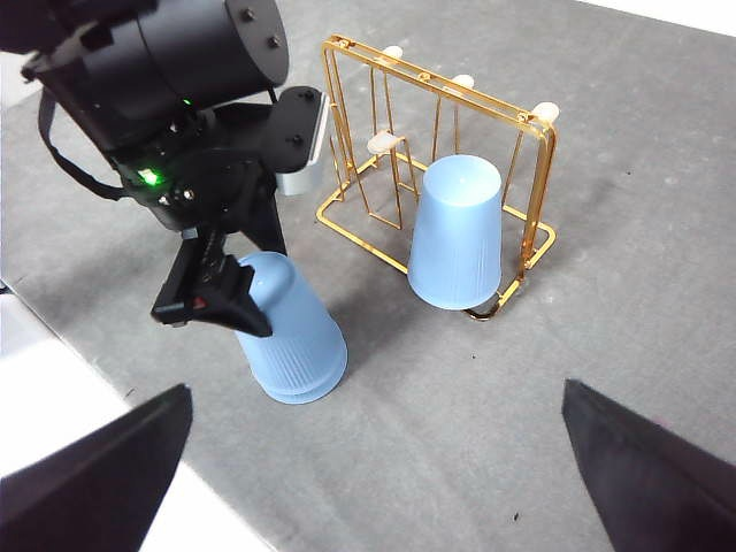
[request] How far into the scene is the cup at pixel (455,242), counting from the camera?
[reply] Looks like 37.7cm.
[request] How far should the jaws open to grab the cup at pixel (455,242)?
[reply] About 6.5cm, judging by the image.
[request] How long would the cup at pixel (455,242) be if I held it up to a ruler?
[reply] Roughly 12.3cm at its longest.
